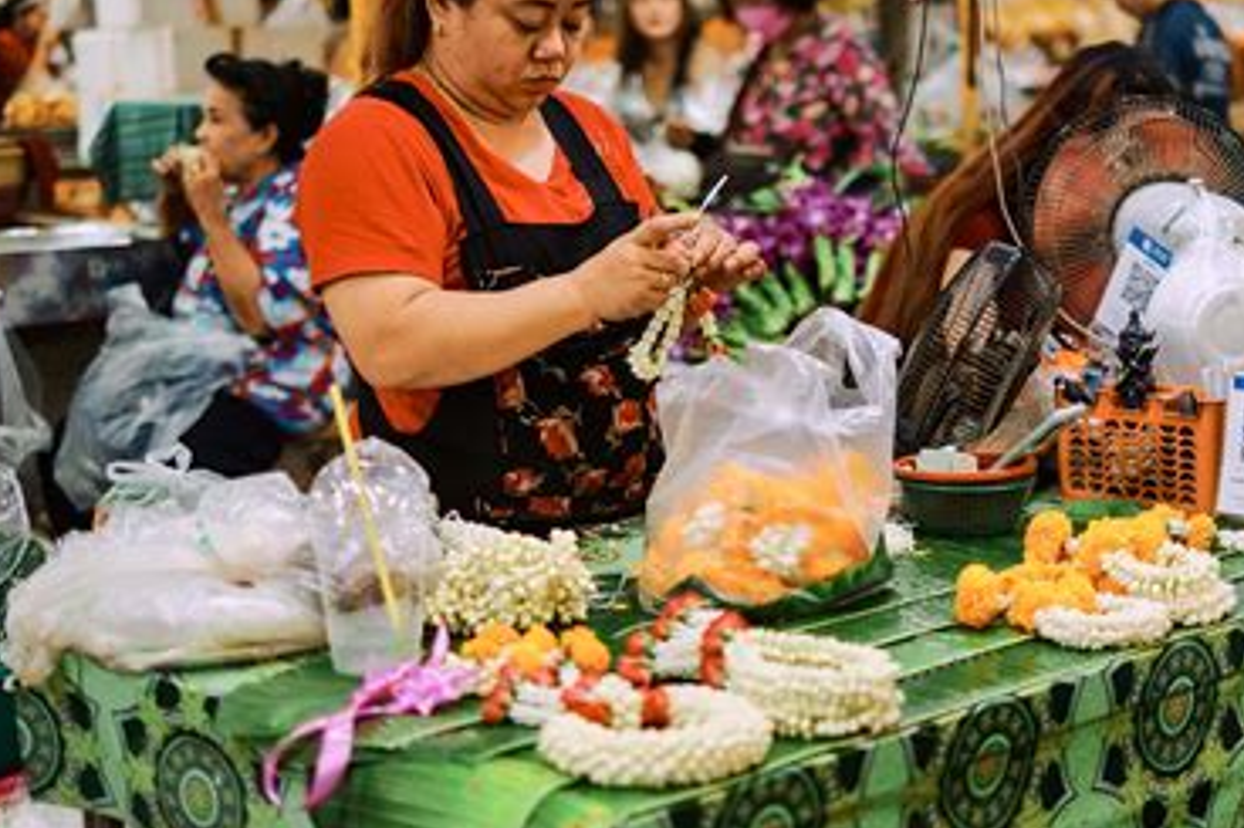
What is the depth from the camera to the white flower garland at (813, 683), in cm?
214.8
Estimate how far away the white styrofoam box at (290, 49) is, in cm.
714.8
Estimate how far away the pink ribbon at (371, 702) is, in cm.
218.9
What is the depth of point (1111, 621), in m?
2.461
